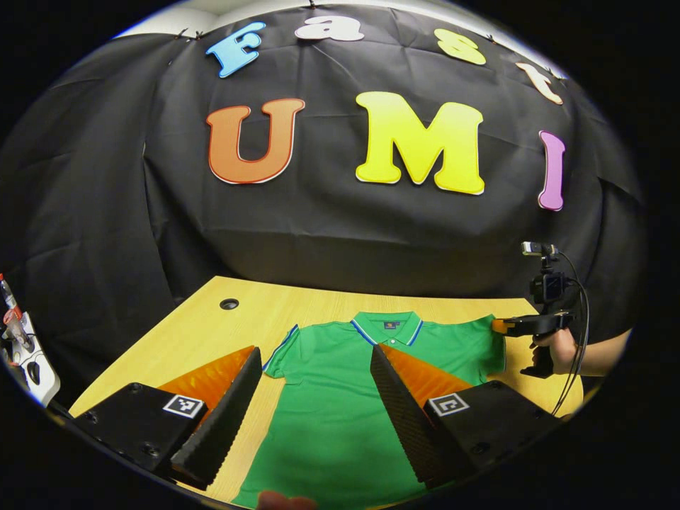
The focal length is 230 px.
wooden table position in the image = (185, 333)
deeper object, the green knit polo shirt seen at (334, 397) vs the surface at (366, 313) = The surface at (366, 313)
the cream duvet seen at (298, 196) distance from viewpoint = Cream duvet not found
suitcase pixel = Not in the image
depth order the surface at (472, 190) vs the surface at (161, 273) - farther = The surface at (161, 273)
